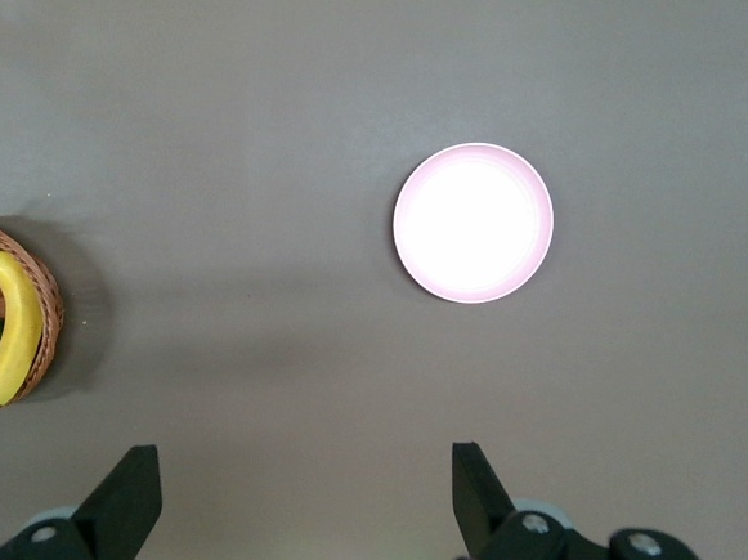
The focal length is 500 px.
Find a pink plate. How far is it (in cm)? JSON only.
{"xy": [474, 210], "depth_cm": 62.5}
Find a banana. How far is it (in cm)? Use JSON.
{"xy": [17, 349], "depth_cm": 58.6}
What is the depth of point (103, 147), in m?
0.630
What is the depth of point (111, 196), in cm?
63.8
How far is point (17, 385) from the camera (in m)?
0.588
